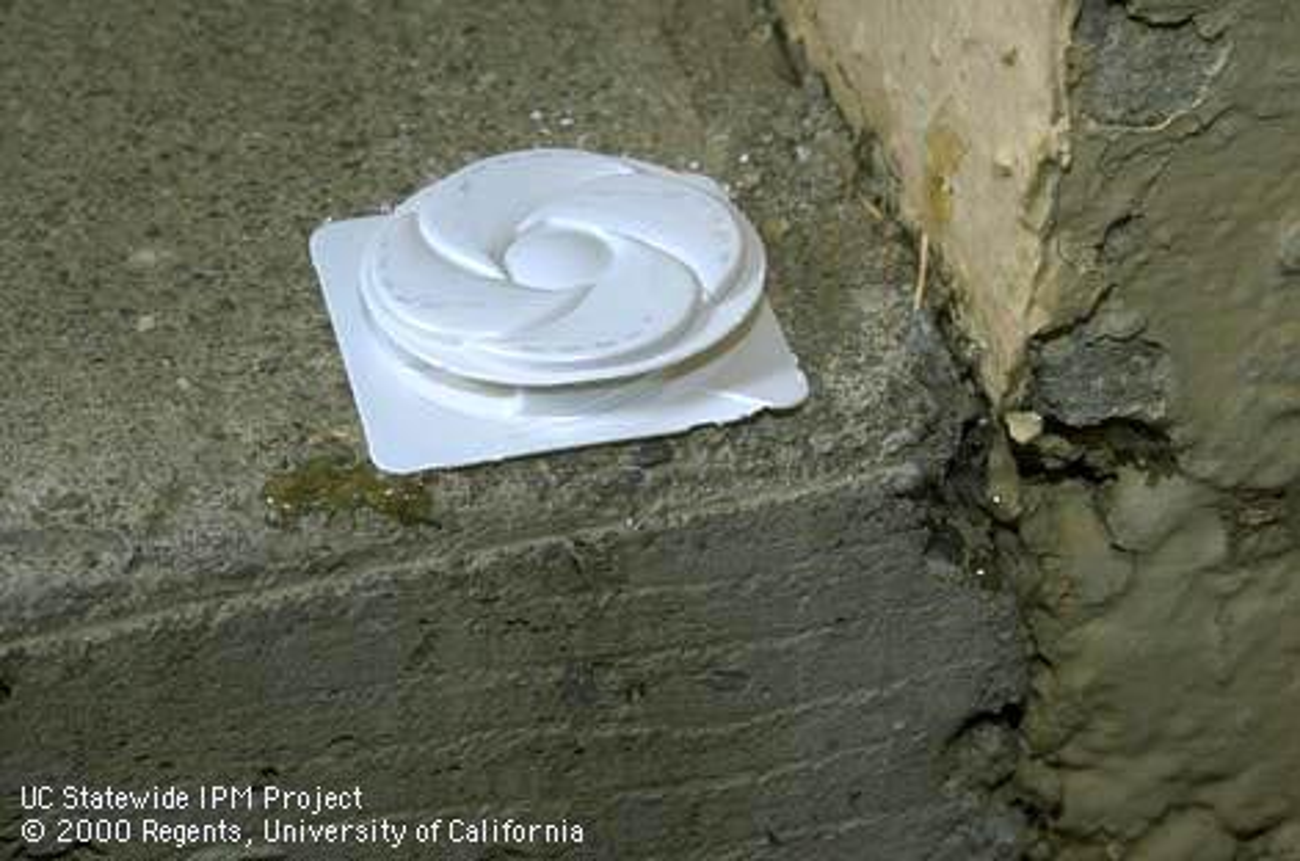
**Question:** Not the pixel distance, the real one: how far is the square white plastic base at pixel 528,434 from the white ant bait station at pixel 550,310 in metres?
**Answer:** 0.017

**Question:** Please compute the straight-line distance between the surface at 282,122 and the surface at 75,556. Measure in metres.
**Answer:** 0.092

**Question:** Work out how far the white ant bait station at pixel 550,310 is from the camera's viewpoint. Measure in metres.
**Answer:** 0.442

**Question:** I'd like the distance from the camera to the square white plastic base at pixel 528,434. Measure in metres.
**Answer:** 0.442

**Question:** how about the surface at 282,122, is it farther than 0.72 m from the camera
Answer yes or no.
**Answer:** no

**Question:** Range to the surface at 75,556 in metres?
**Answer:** 0.430

